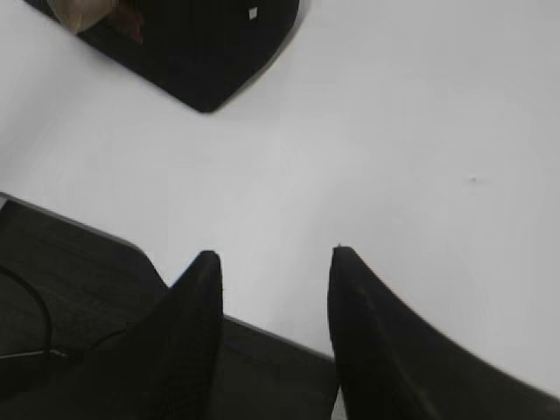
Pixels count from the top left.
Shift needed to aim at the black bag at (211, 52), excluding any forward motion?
left by 5.0 centimetres; up by 3.2 centimetres
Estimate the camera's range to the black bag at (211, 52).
35.9 centimetres
